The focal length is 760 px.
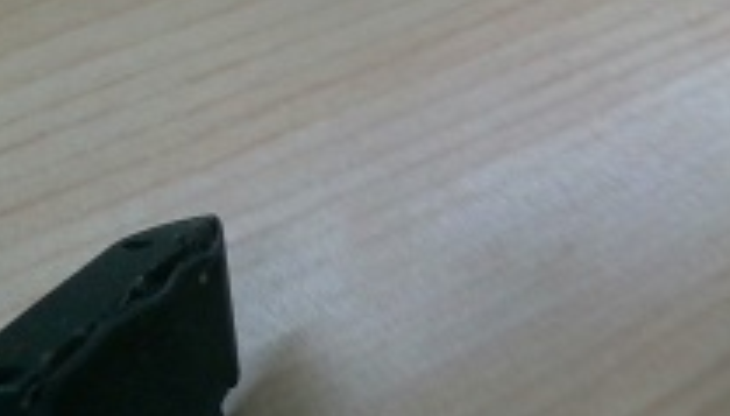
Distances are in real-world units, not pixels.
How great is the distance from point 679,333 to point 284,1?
0.285 feet

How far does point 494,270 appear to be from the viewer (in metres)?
0.110

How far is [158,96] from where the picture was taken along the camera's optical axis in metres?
0.132

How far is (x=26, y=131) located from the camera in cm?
13.2

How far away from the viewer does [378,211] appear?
0.117m

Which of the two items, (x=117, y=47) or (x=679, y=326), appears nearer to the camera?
(x=679, y=326)

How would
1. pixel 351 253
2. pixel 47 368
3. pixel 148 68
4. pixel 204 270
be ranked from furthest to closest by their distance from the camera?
pixel 148 68 > pixel 351 253 > pixel 204 270 > pixel 47 368

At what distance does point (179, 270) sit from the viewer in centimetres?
8.1

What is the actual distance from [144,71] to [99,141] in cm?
1.4

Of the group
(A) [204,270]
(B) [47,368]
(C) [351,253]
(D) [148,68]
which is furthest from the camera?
(D) [148,68]

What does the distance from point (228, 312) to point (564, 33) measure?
74mm

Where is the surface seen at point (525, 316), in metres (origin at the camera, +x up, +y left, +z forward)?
(-0.015, -0.023, 0.106)

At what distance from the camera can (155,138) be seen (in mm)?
128

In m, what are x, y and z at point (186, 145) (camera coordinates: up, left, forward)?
(0.010, 0.027, 0.127)

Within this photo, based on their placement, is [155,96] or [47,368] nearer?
[47,368]

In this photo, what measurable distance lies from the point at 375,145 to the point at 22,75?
0.202 ft

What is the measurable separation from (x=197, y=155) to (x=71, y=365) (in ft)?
0.206

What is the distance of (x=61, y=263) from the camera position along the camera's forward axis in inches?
4.75

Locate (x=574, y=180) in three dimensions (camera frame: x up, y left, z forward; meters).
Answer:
(0.004, -0.032, 0.114)

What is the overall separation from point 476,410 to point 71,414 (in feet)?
0.175

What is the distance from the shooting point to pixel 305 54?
132mm

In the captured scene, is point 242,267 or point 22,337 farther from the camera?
point 242,267

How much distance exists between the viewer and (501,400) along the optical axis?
0.333ft
